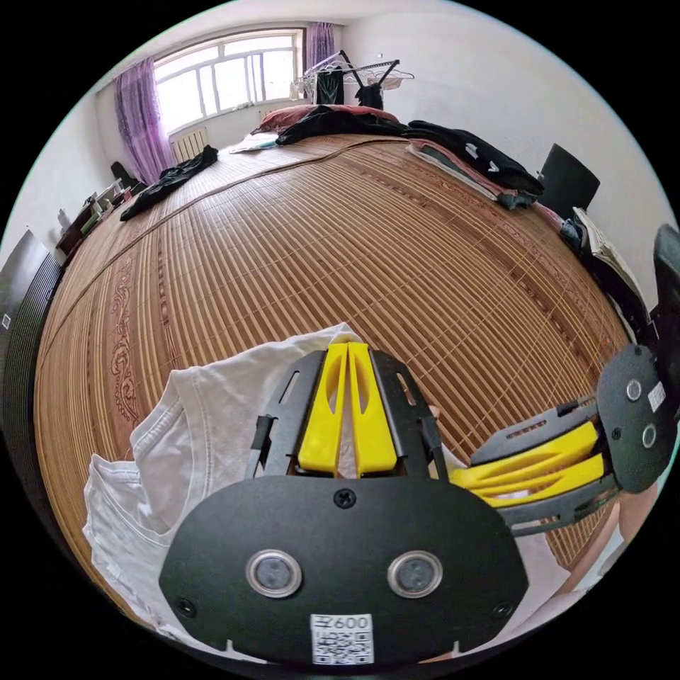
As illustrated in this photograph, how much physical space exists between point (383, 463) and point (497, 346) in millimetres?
224

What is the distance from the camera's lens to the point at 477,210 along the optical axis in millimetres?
313

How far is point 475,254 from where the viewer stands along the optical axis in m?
0.26

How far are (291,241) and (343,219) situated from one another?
93 mm

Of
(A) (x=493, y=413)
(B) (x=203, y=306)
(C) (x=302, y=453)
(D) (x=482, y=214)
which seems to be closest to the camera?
(C) (x=302, y=453)

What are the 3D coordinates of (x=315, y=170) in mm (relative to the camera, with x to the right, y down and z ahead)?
(-68, -428, 373)

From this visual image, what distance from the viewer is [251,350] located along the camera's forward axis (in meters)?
0.19

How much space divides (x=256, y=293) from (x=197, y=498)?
0.24 metres

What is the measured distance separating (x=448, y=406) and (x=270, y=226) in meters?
0.35

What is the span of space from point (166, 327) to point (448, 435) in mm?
344

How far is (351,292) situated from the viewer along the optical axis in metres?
0.23

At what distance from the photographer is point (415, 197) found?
323mm

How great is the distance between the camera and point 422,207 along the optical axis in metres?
0.31

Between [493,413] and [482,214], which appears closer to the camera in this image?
[493,413]

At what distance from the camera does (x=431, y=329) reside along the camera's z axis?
0.21m

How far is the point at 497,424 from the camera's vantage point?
6.51 inches

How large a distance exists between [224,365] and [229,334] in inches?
1.41

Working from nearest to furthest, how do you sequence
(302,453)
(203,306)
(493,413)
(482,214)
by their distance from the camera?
(302,453)
(493,413)
(203,306)
(482,214)

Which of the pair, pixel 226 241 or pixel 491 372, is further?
pixel 226 241

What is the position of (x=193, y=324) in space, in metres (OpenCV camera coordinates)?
(-0.183, -0.028, 0.202)

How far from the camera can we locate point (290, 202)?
1.004 ft

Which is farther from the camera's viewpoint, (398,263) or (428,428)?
(398,263)

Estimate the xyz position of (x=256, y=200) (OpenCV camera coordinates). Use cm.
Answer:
(-17.3, -28.9, 31.3)
